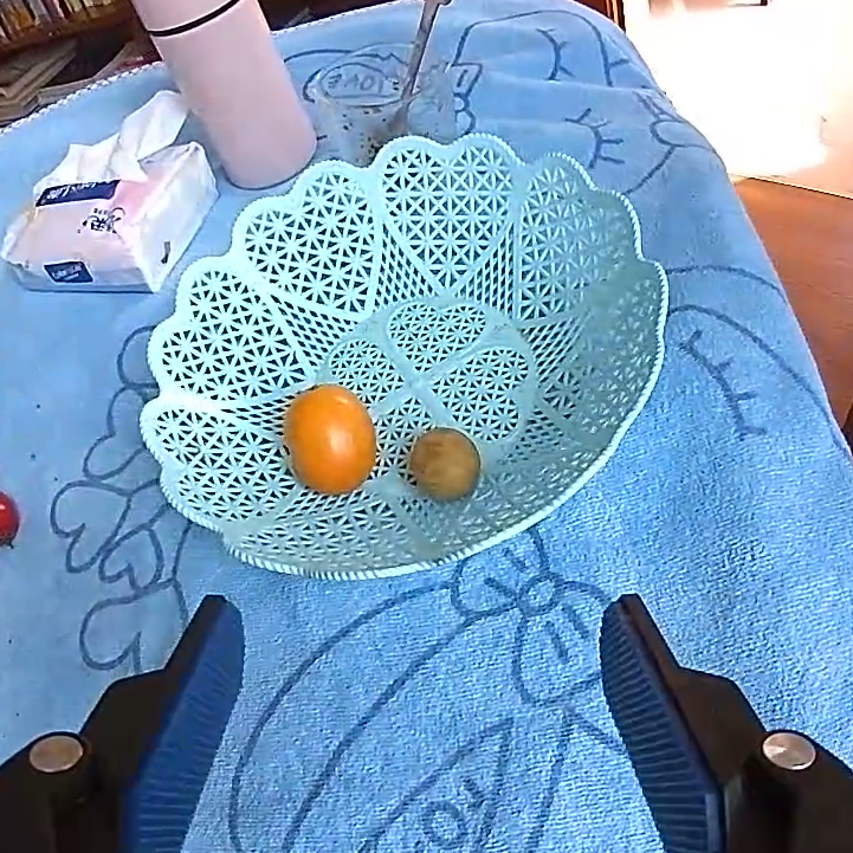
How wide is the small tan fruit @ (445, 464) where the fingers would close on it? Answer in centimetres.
2.8 centimetres.
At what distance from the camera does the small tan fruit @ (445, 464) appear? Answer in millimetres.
274 millimetres.
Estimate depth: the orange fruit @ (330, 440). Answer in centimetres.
28.3 centimetres.
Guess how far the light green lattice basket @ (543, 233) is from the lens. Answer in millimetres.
317 millimetres.
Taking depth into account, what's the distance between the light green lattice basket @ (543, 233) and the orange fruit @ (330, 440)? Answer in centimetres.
13.4 centimetres.
